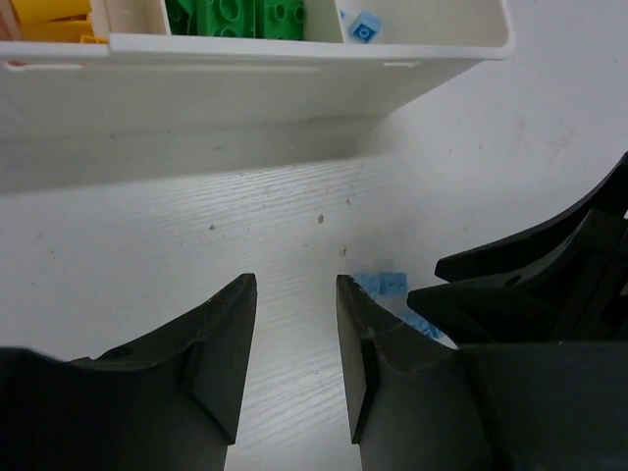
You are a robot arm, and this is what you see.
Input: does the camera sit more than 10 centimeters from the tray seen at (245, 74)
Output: yes
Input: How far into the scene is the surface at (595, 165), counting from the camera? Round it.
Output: Approximately 38 centimeters.
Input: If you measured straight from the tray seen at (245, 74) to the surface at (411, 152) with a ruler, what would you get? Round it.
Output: Roughly 16 centimeters.
